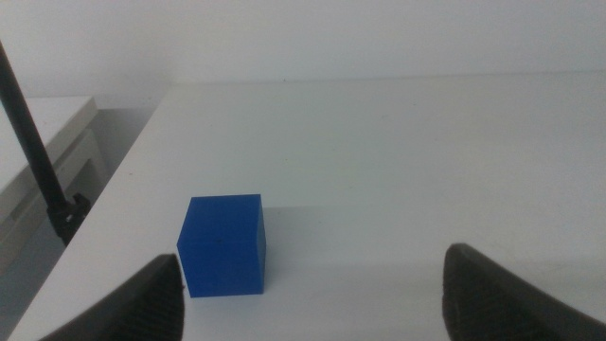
Q: Distance from the end of the fingers to the dark rod, please. I need it in cm. Tell me briefly.
A: About 38.9 centimetres straight-line.
Q: How far ahead of your fingertips is the blue cube, counting only the way the gripper faces? I need it in cm. Tell me briefly.
A: 13.3 centimetres along the approach axis.
Q: Quick one: is the blue cube leftward of the tool tip?
A: yes
